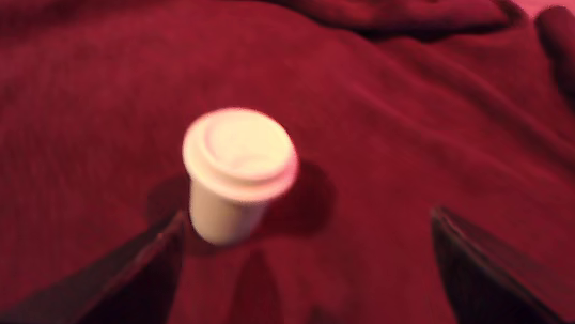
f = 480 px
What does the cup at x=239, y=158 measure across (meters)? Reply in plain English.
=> The cup at x=239, y=158 is approximately 0.03 meters in width.
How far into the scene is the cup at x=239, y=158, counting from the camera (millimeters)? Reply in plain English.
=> From the viewpoint of this photo, the cup at x=239, y=158 is 143 millimeters away.
